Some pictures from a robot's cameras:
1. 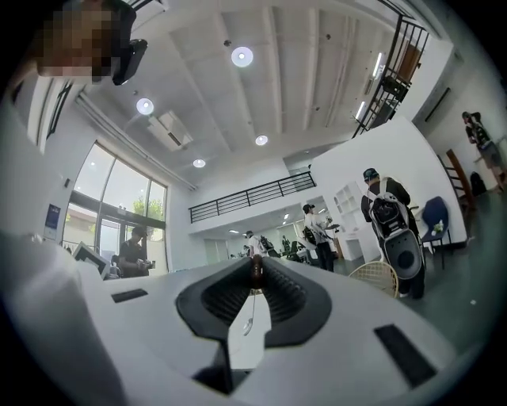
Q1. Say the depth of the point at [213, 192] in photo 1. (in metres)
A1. 5.56 meters

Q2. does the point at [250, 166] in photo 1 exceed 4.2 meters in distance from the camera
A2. Yep

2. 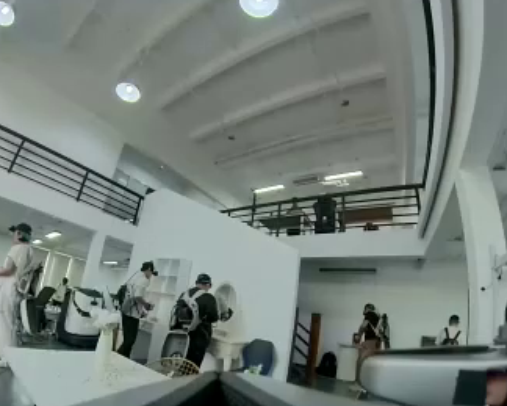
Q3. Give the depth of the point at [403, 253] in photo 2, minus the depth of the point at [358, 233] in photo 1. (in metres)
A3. 1.70 meters

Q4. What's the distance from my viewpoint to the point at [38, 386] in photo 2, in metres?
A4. 0.42 meters

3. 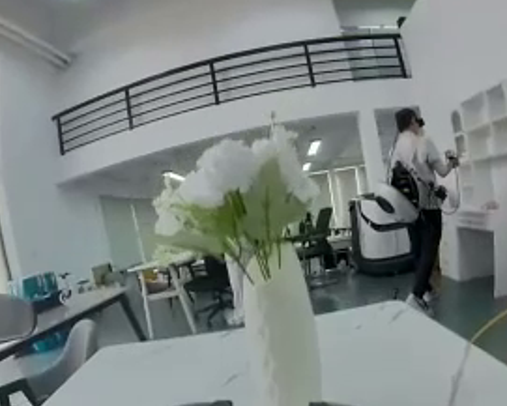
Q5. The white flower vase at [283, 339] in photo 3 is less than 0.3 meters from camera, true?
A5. Yep

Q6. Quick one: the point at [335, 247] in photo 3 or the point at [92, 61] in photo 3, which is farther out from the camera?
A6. The point at [92, 61] in photo 3

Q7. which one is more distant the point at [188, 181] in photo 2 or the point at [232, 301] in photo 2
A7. The point at [188, 181] in photo 2

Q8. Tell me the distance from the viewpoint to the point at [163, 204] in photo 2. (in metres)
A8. 4.78 meters

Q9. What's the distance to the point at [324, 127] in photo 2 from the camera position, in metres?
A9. 6.64 meters

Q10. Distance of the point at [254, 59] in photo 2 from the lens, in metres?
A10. 5.13 meters

